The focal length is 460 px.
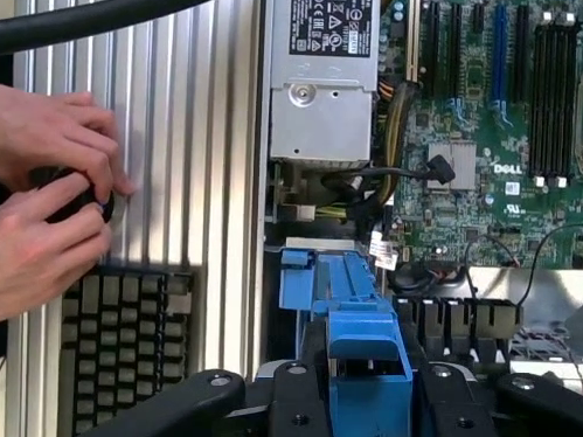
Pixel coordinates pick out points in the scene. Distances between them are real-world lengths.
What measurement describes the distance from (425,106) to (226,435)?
1.262 feet

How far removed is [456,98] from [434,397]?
36.8cm

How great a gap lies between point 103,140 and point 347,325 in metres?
0.364

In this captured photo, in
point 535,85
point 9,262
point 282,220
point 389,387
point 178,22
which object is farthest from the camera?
point 178,22

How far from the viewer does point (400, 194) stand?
43.2cm

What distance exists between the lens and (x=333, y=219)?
0.391m

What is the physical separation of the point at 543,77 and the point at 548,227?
14.2cm

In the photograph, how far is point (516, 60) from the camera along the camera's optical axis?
1.344 ft

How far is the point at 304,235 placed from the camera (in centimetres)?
35.1

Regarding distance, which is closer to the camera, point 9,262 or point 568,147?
point 9,262

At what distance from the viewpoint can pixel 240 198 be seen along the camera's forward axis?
0.459m

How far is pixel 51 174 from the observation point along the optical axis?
41.8 centimetres

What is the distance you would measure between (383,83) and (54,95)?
1.013 feet

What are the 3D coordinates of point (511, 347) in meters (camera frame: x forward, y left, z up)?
(0.354, -0.175, -0.103)

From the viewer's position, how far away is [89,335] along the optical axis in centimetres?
45.1

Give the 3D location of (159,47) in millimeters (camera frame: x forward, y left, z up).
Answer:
(464, 131, 171)

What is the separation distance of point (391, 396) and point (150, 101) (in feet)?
1.411

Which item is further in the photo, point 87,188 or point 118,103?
point 118,103

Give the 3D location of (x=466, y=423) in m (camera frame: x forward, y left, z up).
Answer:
(0.087, -0.034, -0.040)

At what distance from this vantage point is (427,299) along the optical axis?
374 mm

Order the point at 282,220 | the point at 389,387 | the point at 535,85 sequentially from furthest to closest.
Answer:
1. the point at 535,85
2. the point at 282,220
3. the point at 389,387

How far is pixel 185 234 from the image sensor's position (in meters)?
0.472

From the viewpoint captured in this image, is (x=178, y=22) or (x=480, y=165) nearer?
(x=480, y=165)
